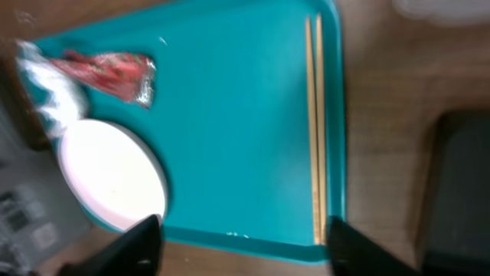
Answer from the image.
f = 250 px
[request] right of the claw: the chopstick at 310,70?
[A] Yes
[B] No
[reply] A
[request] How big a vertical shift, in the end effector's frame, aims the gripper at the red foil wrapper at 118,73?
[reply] Up: 19 mm
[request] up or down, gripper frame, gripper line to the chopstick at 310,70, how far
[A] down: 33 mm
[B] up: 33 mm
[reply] B
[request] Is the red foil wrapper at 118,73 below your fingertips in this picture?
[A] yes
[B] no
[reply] B
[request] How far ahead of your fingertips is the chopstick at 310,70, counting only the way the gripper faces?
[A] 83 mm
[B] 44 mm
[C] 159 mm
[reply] C
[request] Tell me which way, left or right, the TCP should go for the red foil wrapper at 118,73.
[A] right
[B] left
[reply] B
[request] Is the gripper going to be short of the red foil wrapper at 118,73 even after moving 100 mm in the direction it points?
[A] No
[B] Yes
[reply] B
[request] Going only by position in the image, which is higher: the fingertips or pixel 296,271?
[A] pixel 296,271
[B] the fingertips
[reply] B
